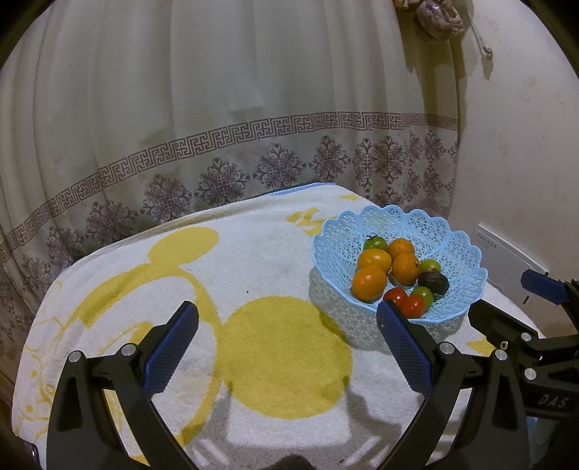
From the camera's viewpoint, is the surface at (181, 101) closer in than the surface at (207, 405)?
No
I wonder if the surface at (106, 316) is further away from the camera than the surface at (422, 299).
Yes
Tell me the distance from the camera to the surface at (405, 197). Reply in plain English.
The distance between the lens and the surface at (405, 197) is 82.8 centimeters.
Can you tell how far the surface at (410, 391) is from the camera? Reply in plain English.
The camera sees the surface at (410, 391) at a depth of 14.1 centimeters.
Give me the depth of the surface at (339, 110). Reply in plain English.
Seen from the camera, the surface at (339, 110) lies at a depth of 53.9 centimeters.
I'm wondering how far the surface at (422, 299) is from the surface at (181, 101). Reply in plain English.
Measured in 3D, the distance from the surface at (181, 101) to the surface at (422, 299) is 56.2 centimeters.
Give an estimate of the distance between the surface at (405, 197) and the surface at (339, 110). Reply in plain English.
The actual distance between the surface at (405, 197) and the surface at (339, 110) is close to 49.1 centimeters.
